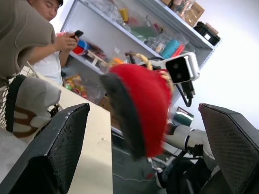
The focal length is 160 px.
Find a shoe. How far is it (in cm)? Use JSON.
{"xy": [141, 109], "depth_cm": 10.6}
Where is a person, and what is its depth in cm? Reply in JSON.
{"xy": [49, 52], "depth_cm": 96.6}
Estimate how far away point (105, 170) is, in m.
0.474
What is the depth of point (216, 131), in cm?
8.6
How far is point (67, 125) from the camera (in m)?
0.073
